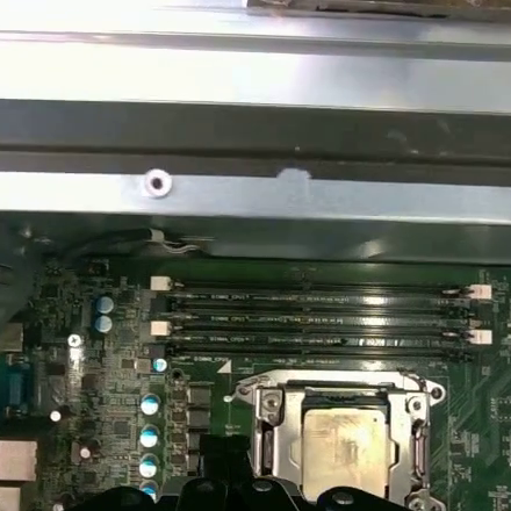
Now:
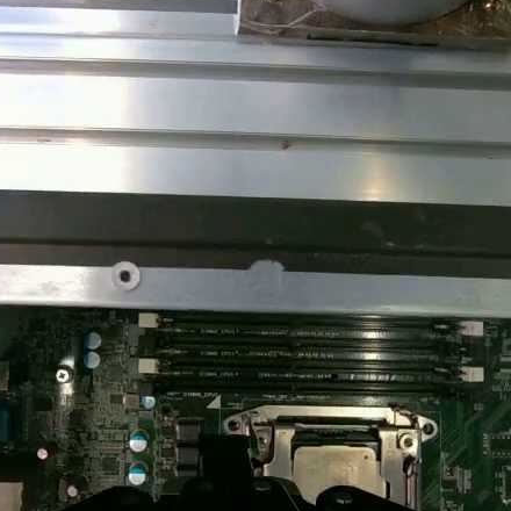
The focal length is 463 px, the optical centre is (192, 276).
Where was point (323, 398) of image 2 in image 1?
[332, 363]
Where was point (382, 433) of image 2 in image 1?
[391, 397]
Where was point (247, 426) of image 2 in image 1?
[257, 390]
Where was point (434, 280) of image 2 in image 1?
[457, 188]
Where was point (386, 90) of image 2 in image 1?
[394, 61]
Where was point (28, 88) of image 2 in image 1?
[38, 60]
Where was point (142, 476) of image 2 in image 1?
[153, 439]
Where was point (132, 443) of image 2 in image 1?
[144, 406]
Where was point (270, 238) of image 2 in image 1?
[297, 146]
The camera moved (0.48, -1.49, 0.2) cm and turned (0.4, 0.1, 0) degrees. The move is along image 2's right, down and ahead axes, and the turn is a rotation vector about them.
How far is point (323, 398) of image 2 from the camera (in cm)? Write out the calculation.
Same point in image 1: (332, 363)
Lens distortion: small
With the camera's turn undone = (332, 363) rotated by (-0.4, -0.1, 0) degrees = (331, 366)
Parallax in y = 366 − 398 = -32 px
Pixels from centre = 366 − 276 = 90 px
Depth = (focal length × move down − pixels from centre × move ahead) / parallax = (463 × (-1.49) − 90 × 0.2) / (-32) = (-689.87 − 18) / (-32) = -707.87 / (-32) = 22.1 cm
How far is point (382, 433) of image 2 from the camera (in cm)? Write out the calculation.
Same point in image 1: (391, 397)
Lens distortion: small
With the camera's turn undone = (391, 397) rotated by (-0.4, -0.1, 0) degrees = (390, 400)
Parallax in y = 400 − 433 = -33 px
Pixels from centre = 400 − 276 = 124 px
Depth = (focal length × move down − pixels from centre × move ahead) / parallax = (463 × (-1.49) − 124 × 0.2) / (-33) = (-689.87 − 24.8) / (-33) = -714.67 / (-33) = 21.7 cm
